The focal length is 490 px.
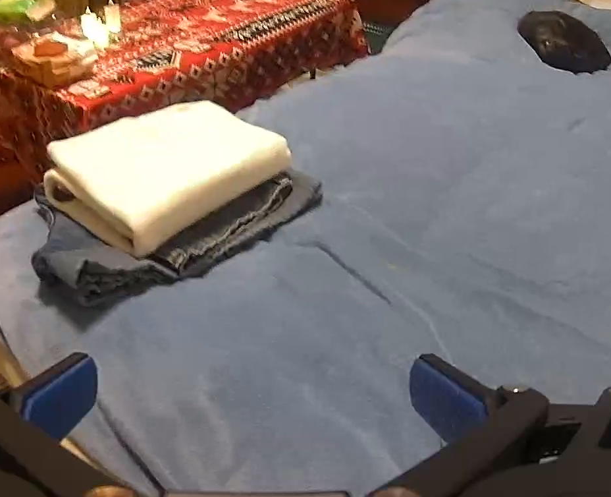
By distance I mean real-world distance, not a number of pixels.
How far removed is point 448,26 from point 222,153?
95.9 cm

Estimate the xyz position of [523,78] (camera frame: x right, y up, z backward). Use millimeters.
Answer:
(473, 357, -923)

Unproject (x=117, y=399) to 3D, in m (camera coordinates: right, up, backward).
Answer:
(-0.138, -0.113, -0.331)

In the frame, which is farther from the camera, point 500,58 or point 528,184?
point 500,58

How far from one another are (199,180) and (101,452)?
24.9cm

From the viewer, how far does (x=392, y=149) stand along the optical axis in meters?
0.66

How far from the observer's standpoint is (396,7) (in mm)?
1755

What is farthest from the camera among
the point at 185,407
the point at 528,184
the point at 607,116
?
the point at 607,116

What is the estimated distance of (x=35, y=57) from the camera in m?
0.89

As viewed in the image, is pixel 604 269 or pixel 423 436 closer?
pixel 423 436

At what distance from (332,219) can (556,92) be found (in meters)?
0.69

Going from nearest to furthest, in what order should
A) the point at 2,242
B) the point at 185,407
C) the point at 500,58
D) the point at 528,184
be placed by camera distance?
the point at 185,407 < the point at 2,242 < the point at 528,184 < the point at 500,58

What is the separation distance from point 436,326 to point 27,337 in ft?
1.20

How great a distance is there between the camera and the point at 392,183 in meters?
0.60

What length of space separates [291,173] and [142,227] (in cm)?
21.0

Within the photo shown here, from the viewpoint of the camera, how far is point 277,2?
1299 millimetres

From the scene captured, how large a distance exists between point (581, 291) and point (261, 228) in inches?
14.18

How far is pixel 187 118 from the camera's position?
507 millimetres

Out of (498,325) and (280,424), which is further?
(498,325)

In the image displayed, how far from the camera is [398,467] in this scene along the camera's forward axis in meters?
0.33

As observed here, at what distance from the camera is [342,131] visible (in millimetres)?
679

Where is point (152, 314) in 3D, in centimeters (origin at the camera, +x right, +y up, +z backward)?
(-12.4, -5.4, -38.0)

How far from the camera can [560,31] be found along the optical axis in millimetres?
1170
